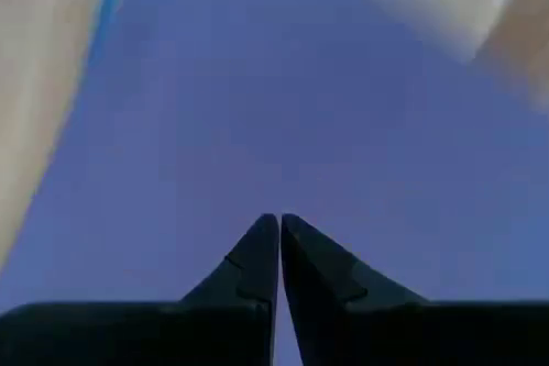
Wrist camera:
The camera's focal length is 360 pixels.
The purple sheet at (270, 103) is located 2.4 inches from the end effector's fingertips.
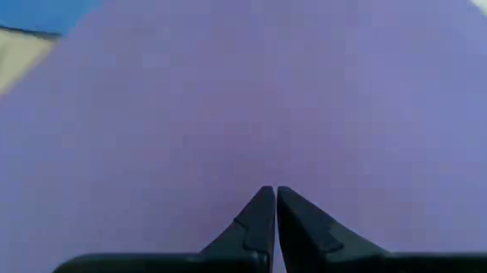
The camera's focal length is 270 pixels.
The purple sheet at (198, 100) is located 2.2 inches from the end effector's fingertips.
